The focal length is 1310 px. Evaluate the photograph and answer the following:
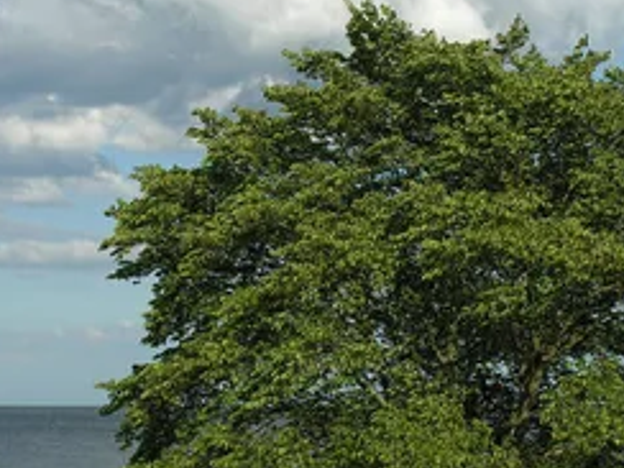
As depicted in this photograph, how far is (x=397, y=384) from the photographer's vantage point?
25.9 metres

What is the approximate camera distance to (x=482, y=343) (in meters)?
27.3

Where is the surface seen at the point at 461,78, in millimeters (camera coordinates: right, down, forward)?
(3200, -3330, 28054)

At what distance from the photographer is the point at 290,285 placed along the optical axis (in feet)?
83.4

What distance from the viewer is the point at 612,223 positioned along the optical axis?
2662 centimetres

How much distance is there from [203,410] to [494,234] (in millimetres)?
7293

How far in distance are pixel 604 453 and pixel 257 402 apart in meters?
6.89

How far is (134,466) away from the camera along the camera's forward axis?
27967 mm

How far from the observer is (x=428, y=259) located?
25.3 m

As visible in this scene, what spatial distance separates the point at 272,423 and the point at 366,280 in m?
3.59

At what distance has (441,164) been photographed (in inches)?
1062

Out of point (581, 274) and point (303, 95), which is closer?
point (581, 274)

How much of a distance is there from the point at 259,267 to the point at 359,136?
145 inches

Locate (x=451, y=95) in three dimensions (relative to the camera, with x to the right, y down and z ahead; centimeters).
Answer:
(295, -292, 2779)

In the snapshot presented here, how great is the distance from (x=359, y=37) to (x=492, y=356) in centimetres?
812

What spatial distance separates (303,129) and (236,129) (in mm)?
1806

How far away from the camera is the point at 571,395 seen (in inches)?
984

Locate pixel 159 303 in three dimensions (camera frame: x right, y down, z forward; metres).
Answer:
(-3.41, 1.55, 29.26)

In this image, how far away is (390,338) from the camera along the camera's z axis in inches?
1057

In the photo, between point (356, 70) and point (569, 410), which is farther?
point (356, 70)
